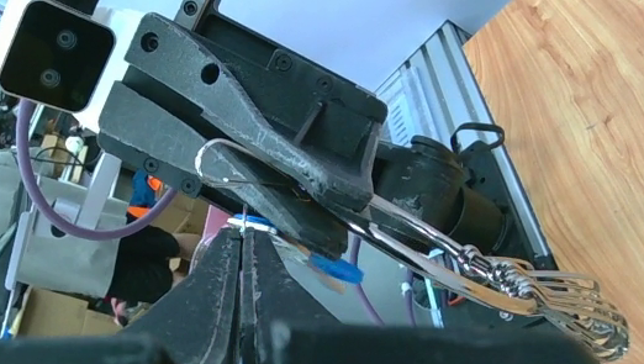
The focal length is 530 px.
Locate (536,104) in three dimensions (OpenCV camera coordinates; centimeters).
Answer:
(20.3, -7.6, 54.5)

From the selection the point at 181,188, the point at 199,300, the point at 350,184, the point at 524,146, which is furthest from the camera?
the point at 524,146

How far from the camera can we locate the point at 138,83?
20.2cm

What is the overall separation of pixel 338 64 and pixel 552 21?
27.9cm

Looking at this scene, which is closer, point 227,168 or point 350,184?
point 350,184

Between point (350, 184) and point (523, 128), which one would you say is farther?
point (523, 128)

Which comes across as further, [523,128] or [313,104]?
[523,128]

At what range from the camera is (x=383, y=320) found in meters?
0.600

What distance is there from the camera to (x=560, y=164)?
19.60 inches

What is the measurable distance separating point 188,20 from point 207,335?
0.544ft

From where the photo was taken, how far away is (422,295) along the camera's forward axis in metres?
0.566

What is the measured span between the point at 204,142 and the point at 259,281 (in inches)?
3.60

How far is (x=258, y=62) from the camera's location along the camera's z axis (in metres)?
0.214

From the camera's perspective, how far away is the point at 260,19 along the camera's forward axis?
68.9 cm

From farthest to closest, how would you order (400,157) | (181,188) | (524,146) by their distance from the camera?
(524,146) > (400,157) > (181,188)

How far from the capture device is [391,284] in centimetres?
60.9

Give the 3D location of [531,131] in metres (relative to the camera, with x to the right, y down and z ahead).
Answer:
(0.196, -0.049, 0.538)

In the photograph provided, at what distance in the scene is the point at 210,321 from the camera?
0.079 metres

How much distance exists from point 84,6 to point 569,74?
453 mm

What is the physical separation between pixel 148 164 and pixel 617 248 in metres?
0.370

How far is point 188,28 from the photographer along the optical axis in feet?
0.686

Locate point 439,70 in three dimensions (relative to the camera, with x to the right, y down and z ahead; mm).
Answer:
(144, -139, 688)

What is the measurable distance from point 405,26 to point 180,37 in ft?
1.862
